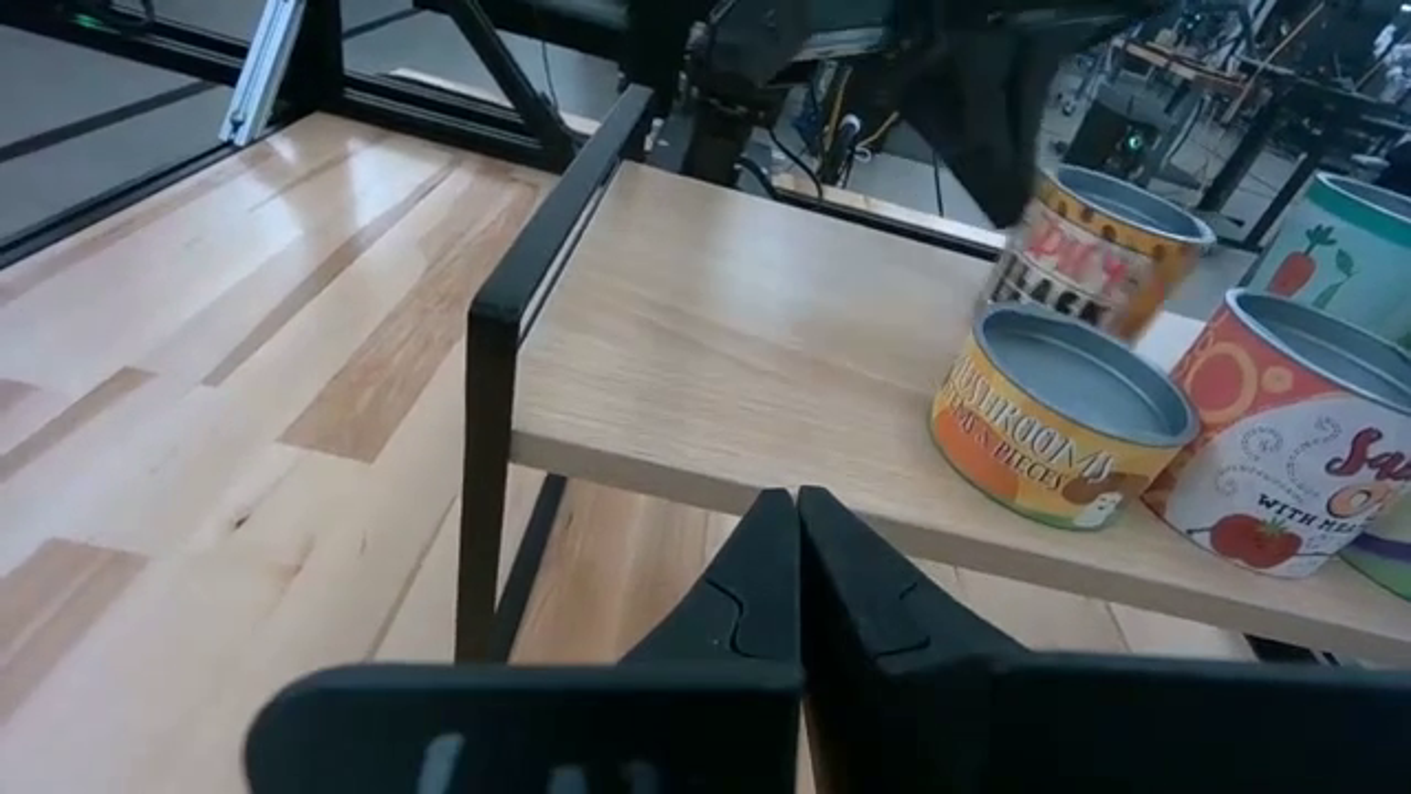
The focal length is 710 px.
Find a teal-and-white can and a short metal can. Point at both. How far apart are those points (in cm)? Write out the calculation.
Teal-and-white can: at (1334, 263), depth ≈ 25.2 cm
Short metal can: at (1061, 417), depth ≈ 18.1 cm
Gap across the image ≈ 14.4 cm
Depth gap = 25.2 − 18.1 = 7.1 cm
Total distance = √(gap across the image² + depth gap²) = √(14.4² + 7.1²) = 16.1 cm
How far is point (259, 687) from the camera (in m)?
0.256
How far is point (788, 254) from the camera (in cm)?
28.7
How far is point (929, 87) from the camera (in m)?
0.287
